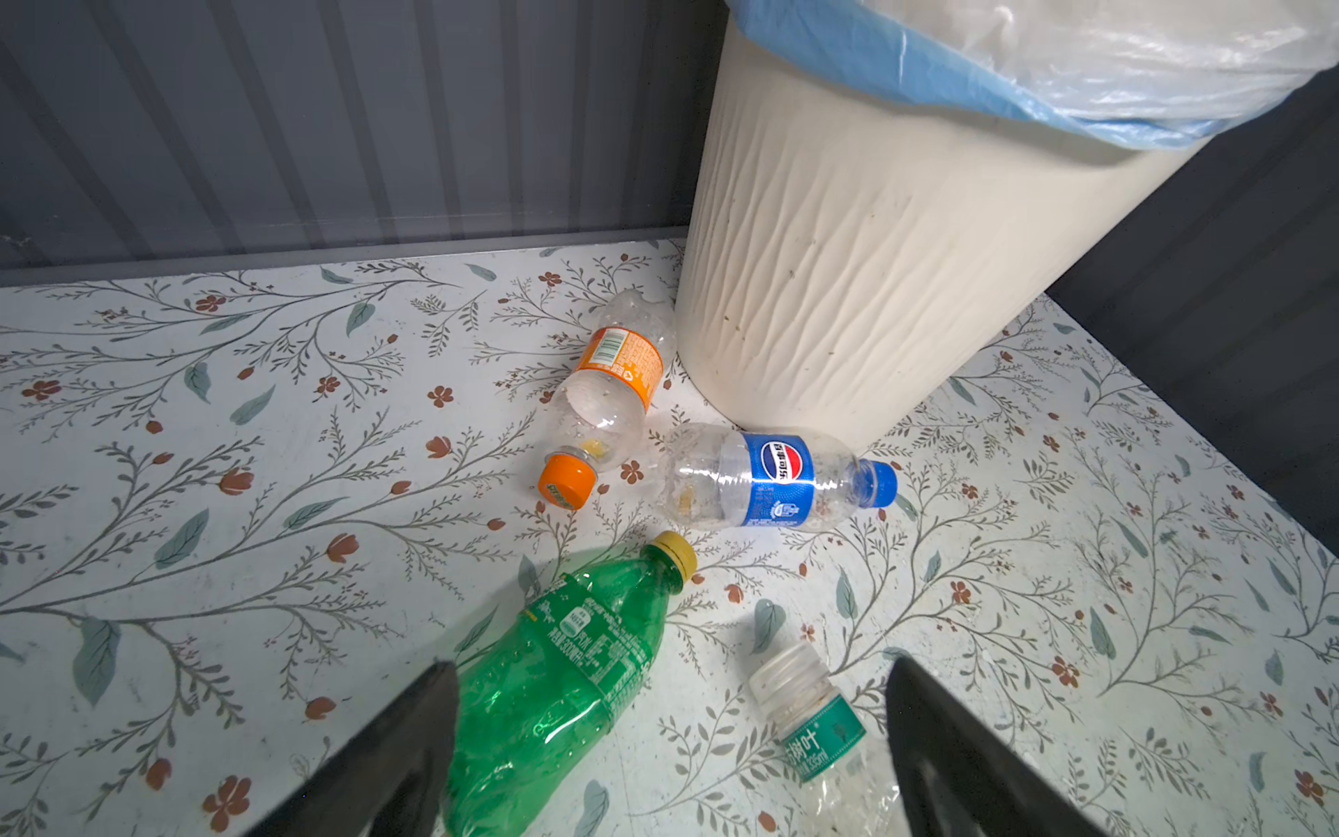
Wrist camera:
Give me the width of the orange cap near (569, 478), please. The true width of the orange cap near (569, 478) is 2.9cm.
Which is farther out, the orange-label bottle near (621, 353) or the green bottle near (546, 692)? Measured from the camera, the farther of the orange-label bottle near (621, 353) and the green bottle near (546, 692) is the orange-label bottle.
